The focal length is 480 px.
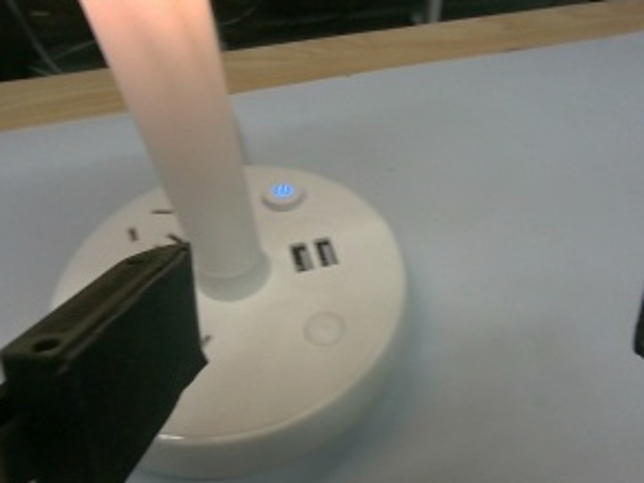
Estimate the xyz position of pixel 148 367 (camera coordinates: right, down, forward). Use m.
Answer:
(-0.027, 0.020, 0.079)

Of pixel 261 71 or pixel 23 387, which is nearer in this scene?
pixel 23 387

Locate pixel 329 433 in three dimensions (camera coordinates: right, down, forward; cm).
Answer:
(0.3, 5.6, 14.0)

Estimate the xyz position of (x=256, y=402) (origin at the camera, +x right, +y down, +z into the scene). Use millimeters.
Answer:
(-18, 44, 134)

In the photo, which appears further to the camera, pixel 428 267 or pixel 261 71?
pixel 261 71

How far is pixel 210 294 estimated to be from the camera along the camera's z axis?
6.14 inches

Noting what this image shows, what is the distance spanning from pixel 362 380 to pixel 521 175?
15.1 cm

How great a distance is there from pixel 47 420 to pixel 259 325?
0.283ft

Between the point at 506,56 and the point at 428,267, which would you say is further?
the point at 506,56

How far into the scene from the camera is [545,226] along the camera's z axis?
210mm

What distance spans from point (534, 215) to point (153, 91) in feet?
0.576

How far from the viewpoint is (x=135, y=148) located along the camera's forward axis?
0.861 feet

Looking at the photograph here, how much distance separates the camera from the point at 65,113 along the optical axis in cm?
31.4

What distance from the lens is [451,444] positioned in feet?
0.488

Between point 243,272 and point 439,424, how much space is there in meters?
0.081

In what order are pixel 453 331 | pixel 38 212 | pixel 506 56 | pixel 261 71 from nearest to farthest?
pixel 453 331
pixel 38 212
pixel 506 56
pixel 261 71

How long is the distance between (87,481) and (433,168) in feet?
0.678

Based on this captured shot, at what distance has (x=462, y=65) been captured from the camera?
312 millimetres

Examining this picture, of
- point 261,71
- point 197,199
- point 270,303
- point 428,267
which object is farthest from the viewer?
point 261,71

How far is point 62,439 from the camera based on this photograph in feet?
0.216

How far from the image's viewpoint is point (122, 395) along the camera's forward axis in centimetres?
7.3

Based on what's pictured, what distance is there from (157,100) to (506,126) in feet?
0.701

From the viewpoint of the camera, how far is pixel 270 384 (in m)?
0.137
